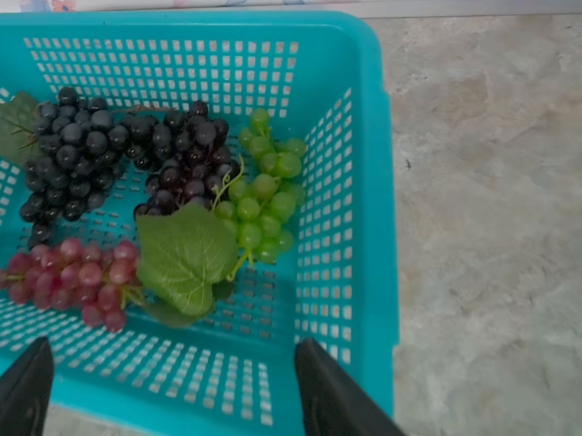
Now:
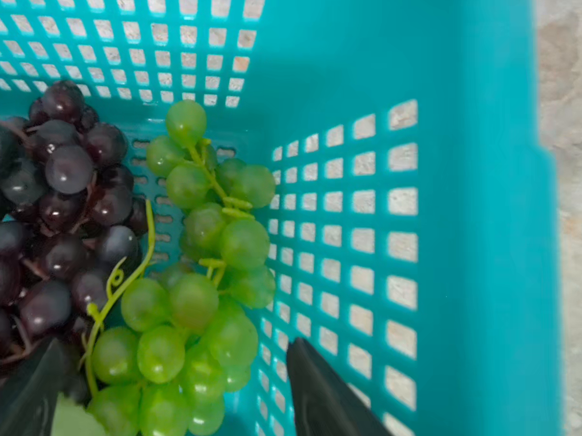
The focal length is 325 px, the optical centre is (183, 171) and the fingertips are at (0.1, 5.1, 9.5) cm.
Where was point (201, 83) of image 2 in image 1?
[267, 101]
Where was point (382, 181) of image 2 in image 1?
[342, 132]
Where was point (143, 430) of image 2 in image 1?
[240, 238]
